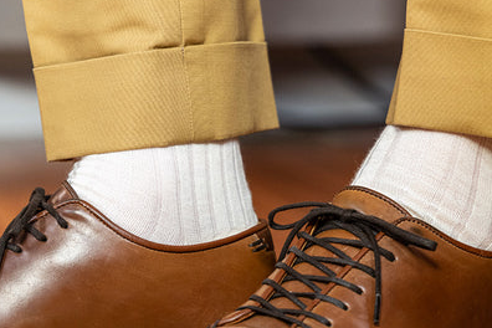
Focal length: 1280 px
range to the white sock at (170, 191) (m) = 0.803
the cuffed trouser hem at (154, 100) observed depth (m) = 0.779
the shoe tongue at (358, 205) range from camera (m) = 0.746
